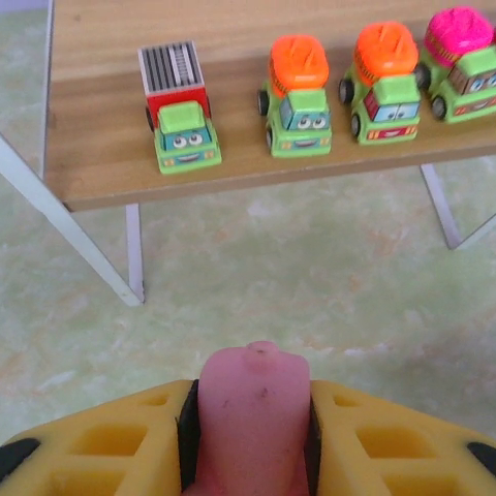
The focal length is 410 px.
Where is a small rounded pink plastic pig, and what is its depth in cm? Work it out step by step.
Position in the image: (253, 388)
Edges: (200, 416), (308, 421)
Span in pixels = sqrt((308 - 200)^2 + (421 - 416)^2) = 108 px
Physical span ≈ 2.1 cm
Distance = focal length * physical span / span in pixels = 410 * 2.1 / 108 = 8.0 cm
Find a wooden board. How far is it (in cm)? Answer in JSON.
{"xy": [99, 149], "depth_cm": 20.5}
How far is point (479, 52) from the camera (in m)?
0.19
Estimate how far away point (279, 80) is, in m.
0.18
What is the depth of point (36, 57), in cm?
44.8
